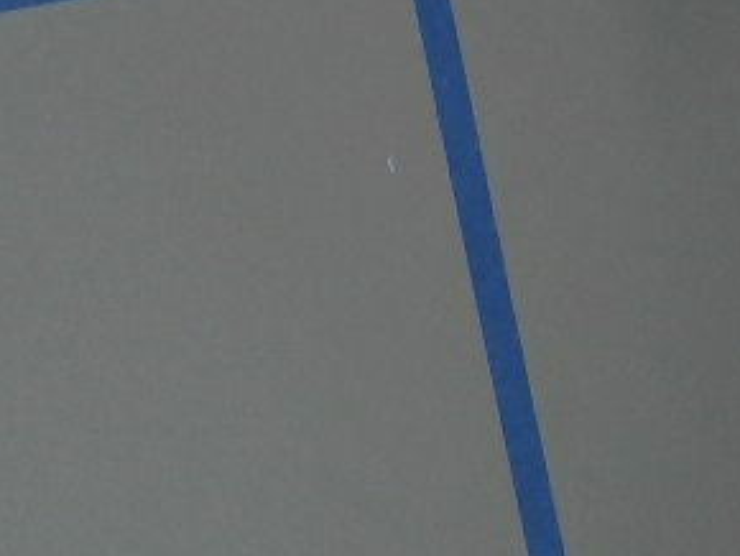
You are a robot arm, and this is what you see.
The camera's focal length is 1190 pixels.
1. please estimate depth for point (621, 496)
Roughly 0.332 meters
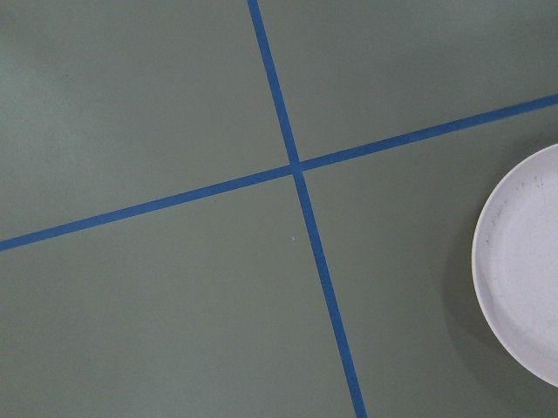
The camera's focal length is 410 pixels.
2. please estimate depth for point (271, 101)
Roughly 0.408 meters
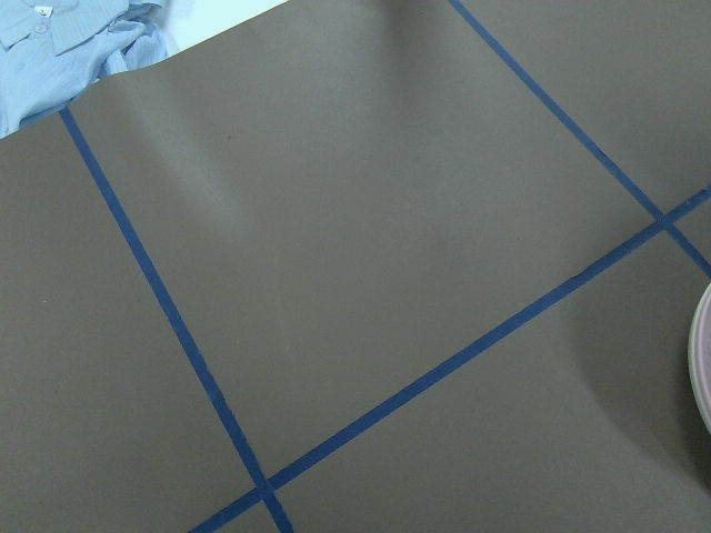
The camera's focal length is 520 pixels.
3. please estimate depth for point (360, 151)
Roughly 0.474 meters
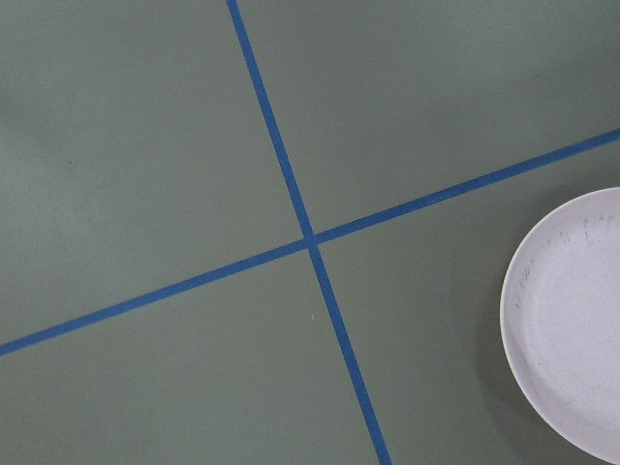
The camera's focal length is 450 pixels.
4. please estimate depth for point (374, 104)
Roughly 0.443 meters
